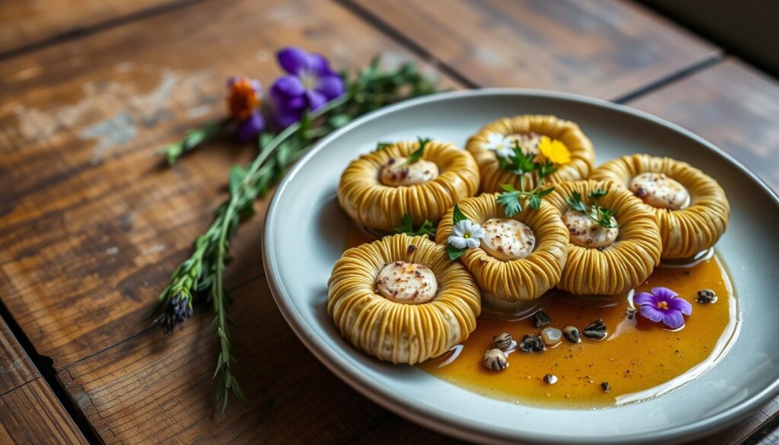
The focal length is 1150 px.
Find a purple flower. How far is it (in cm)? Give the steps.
Position in the image: (302, 85)
Endpoints: (277, 123), (322, 55)
Apparent size = sqrt((322 - 277)**2 + (123 - 55)**2) = 82 px
Real size ~ 4.4 cm
Distance = focal length * real size / apparent size = 1150 * 4.4 / 82 = 61.7 cm
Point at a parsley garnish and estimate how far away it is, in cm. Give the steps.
Position in the image: (521, 170)
Endpoints: (515, 214), (530, 153)
Apparent size = sqrt((530 - 515)**2 + (214 - 153)**2) = 63 px
Real size ~ 2.8 cm
Distance = focal length * real size / apparent size = 1150 * 2.8 / 63 = 51.1 cm
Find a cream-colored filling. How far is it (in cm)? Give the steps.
Position in the image: (407, 283)
Endpoints: (376, 279), (437, 286)
Apparent size = sqrt((437 - 376)**2 + (286 - 279)**2) = 61 px
Real size ~ 2.5 cm
Distance = focal length * real size / apparent size = 1150 * 2.5 / 61 = 47.1 cm
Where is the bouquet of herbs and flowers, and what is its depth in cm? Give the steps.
Position in the image: (278, 147)
Endpoints: (165, 331), (330, 69)
Apparent size = sqrt((330 - 165)**2 + (331 - 69)**2) = 310 px
Real size ~ 16.3 cm
Distance = focal length * real size / apparent size = 1150 * 16.3 / 310 = 60.5 cm
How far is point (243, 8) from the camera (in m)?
0.72
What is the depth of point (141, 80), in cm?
64.8
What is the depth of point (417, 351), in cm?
44.7
